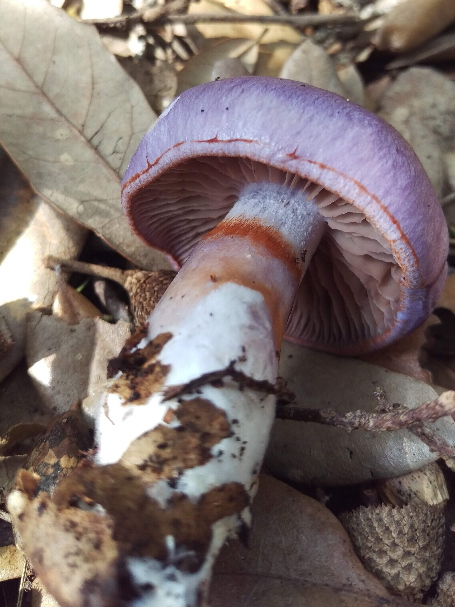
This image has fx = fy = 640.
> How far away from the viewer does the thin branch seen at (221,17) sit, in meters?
Around 0.144 meters.
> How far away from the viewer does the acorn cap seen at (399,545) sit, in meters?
Around 0.094 meters.
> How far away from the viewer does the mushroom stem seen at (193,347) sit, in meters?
Around 0.086 meters.
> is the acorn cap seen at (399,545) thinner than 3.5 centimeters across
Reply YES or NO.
YES.
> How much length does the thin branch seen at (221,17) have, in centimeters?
Around 6.1 centimeters.
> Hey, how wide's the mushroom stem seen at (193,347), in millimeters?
Around 20 millimeters.
